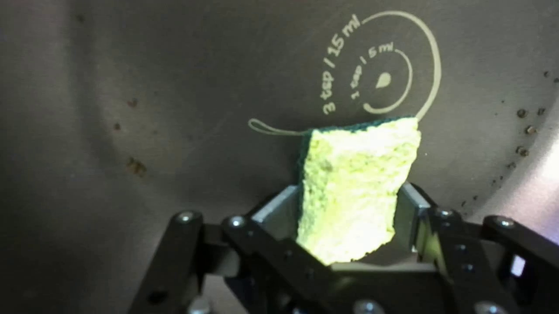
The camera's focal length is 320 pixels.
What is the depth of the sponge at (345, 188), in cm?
15.0
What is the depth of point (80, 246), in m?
0.138
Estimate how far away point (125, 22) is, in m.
0.111
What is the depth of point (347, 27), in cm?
13.2
